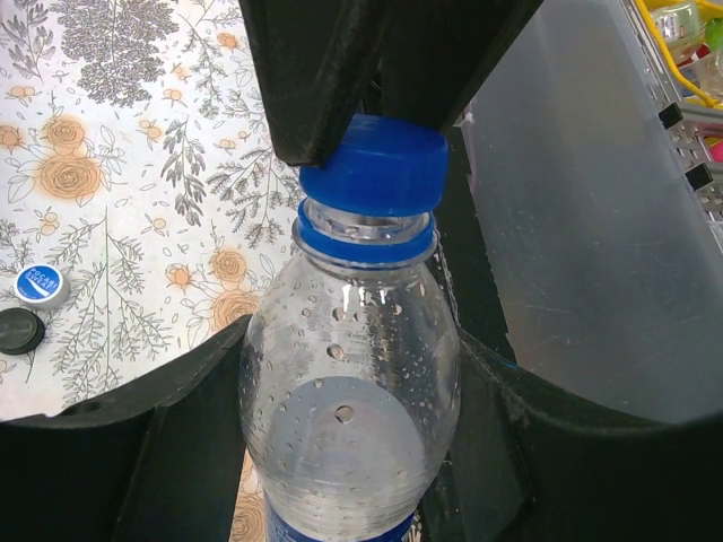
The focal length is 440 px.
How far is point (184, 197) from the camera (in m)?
0.37
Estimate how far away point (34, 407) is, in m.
0.28
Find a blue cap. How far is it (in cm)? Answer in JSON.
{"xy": [373, 168], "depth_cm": 7.9}
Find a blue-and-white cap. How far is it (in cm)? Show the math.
Pixel: (42, 286)
Opposite edges: (31, 306), (51, 267)
Span in the image = √((51 - 31)² + (306 - 267)²) = 44 px
Physical span ≈ 2.9 cm
Distance = focal length · physical span / span in the image = 440 · 2.9 / 44 = 29.0 cm
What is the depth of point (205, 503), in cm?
9.4
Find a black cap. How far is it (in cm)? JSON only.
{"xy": [19, 330], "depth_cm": 28.7}
